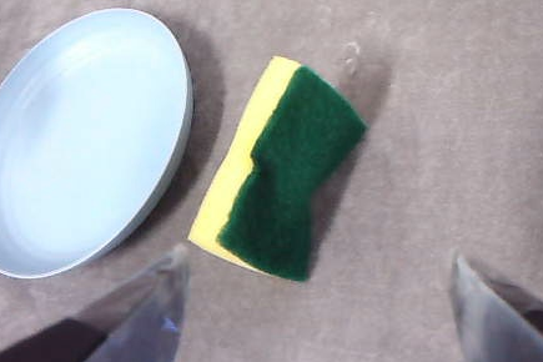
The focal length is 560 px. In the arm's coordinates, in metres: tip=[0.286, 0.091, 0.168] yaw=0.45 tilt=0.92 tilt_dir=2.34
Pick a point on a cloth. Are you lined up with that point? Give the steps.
Cloth: at (280, 169)
Going straight down, the gripper lands at: (446, 360)
Offset right in the image ≈ -0.065 m
Offset up in the image ≈ 0.088 m
Image right, in the arm's axes = (cos(yaw), sin(yaw)) = (cos(0.45), sin(0.45)) = (0.900, 0.435)
Image up, in the arm's axes = (-sin(yaw), cos(yaw)) = (-0.435, 0.900)
Move = offset right × image right + offset up × image up = -0.065 × (0.900, 0.435) + 0.088 × (-0.435, 0.900) = (-0.097, 0.051) m
Target = tip + move = (0.286, 0.091) + (-0.097, 0.051) = (0.189, 0.142) m
Distance to move = √((-0.097)² + 0.051²) = 0.110 m
Lined up (within 0.02 m)? 0.110 ≥ 0.02, so no
